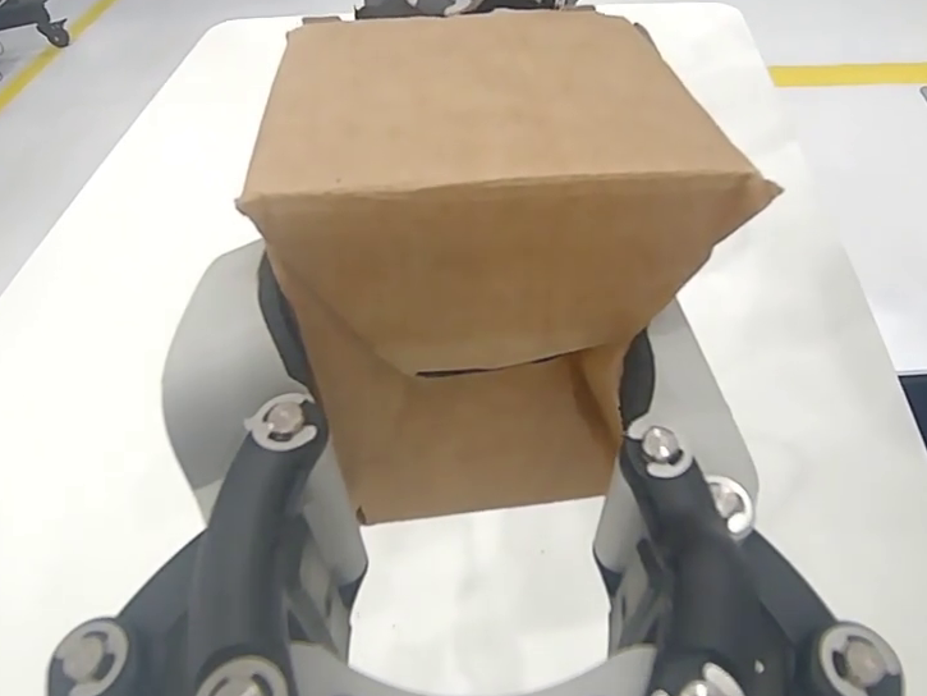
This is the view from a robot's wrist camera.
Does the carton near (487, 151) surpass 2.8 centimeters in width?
Yes
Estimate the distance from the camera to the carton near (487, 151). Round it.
Around 9 centimeters
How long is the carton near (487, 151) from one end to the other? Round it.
Around 10 centimeters
